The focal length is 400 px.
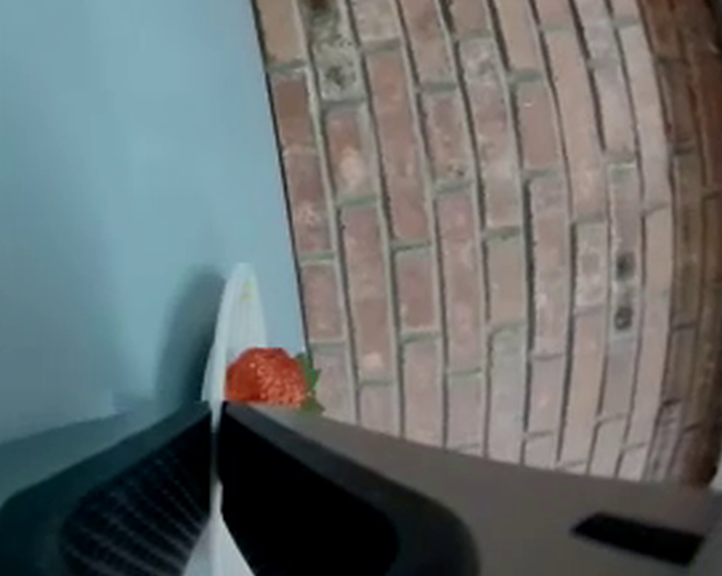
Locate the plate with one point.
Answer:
(232, 338)

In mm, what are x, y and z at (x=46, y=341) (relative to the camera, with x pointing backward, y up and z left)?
(-69, -15, 66)

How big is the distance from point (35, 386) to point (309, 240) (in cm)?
43.6

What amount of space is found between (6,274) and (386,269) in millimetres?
466

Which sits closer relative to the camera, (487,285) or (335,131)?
(335,131)

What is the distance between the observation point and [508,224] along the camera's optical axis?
51.1cm

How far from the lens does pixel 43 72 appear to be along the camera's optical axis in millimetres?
66

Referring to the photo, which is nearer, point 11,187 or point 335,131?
point 11,187

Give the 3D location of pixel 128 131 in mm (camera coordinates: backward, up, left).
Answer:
(-109, 51, 74)

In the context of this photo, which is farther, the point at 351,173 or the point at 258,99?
the point at 351,173

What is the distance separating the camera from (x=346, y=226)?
1.617ft

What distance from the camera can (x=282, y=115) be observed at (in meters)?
0.447

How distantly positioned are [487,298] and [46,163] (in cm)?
52.1

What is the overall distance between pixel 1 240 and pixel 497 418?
61.9cm

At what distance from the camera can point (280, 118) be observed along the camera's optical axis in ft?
1.469

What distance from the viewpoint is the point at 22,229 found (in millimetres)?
62

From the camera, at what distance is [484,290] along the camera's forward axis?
0.532 meters

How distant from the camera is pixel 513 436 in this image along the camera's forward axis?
1.958 ft
